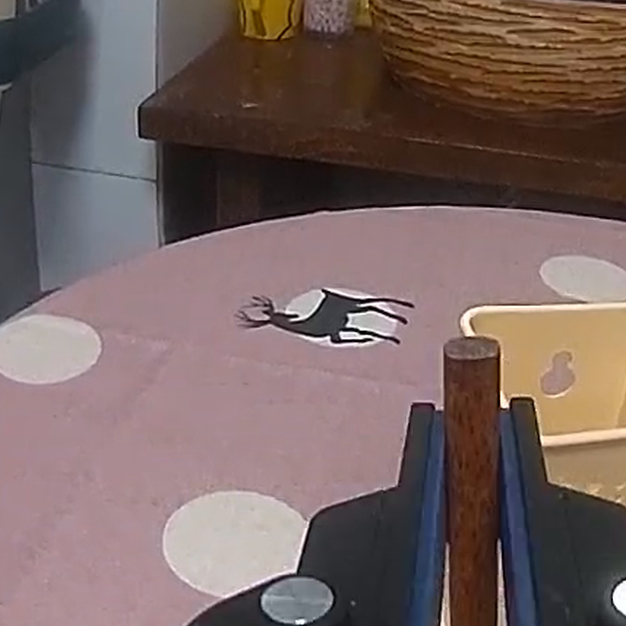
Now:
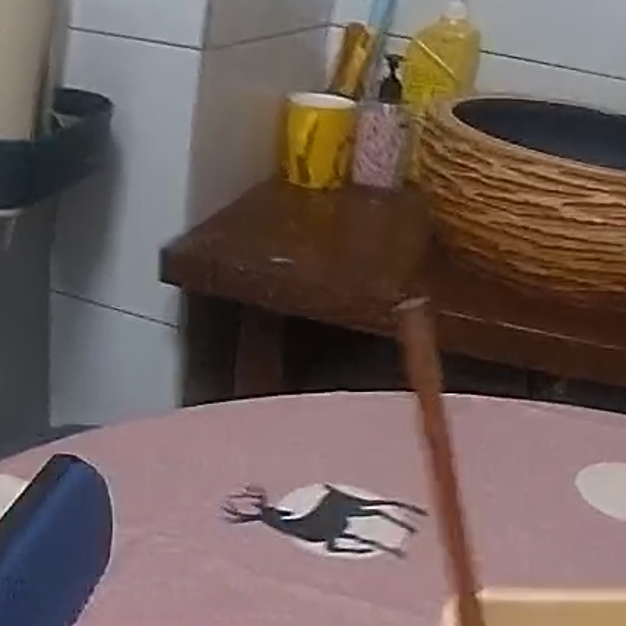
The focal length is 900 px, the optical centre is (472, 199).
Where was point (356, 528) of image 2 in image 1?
[355, 323]
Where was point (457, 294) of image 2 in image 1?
[415, 121]
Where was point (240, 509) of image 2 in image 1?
[252, 316]
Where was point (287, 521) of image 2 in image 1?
[294, 322]
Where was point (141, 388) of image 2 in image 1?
[126, 243]
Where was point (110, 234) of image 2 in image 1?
[86, 101]
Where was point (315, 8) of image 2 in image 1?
out of view
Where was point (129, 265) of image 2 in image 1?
[106, 128]
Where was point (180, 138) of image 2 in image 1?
[146, 2]
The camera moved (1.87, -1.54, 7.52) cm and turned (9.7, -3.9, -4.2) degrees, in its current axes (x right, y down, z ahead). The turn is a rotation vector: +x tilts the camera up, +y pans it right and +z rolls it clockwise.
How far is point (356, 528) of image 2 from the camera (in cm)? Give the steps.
In image 1: (355, 323)
Lens distortion: too large to triangulate
Estimated depth ≈ 47.6 cm
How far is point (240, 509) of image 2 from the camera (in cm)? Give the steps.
In image 1: (252, 316)
Lens distortion: too large to triangulate
Estimated depth ≈ 47.0 cm
